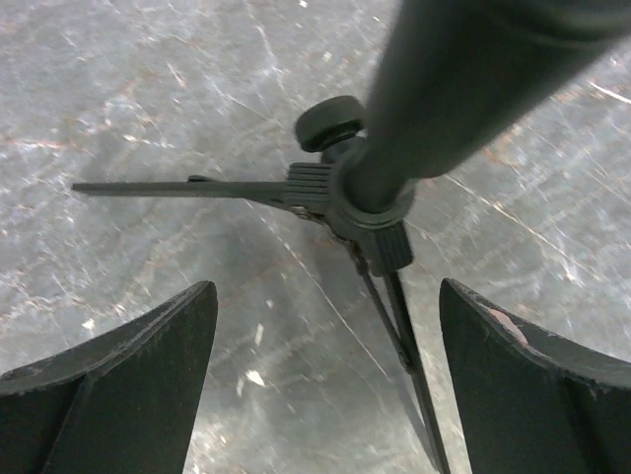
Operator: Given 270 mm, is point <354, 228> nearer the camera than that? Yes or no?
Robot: Yes
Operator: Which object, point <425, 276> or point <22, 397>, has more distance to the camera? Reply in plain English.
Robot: Point <425, 276> is the farther one.
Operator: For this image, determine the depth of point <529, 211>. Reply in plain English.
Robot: That's 185 mm.
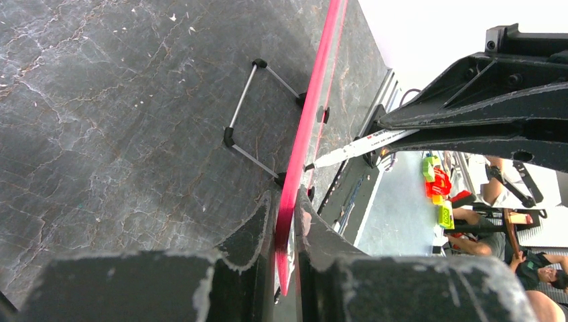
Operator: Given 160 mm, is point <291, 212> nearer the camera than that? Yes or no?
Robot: Yes
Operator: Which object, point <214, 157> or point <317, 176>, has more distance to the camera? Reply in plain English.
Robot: Point <317, 176> is the farther one.
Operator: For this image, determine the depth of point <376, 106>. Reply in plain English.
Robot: That's 754 mm.
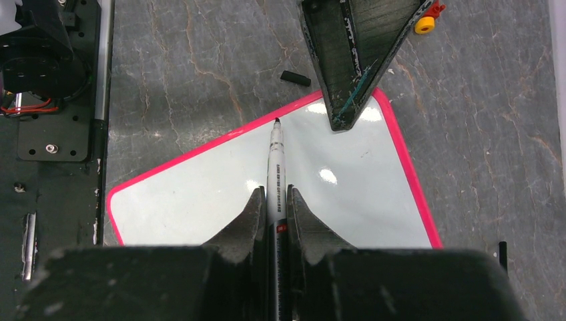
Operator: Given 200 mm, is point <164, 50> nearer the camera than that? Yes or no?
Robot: No
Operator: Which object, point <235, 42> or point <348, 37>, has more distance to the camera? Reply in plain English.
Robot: Point <235, 42> is the farther one.
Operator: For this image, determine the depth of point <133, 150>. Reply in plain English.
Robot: That's 347 mm.
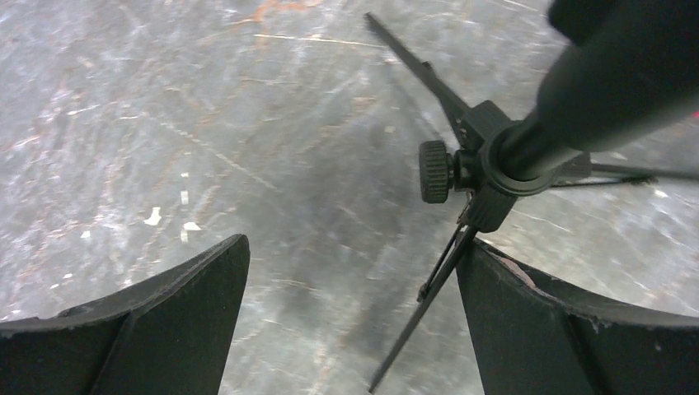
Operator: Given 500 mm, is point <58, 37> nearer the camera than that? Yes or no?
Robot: Yes
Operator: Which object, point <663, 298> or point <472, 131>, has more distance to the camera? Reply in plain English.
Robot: Point <663, 298> is the farther one.
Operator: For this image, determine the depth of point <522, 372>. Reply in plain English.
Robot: That's 89 mm.
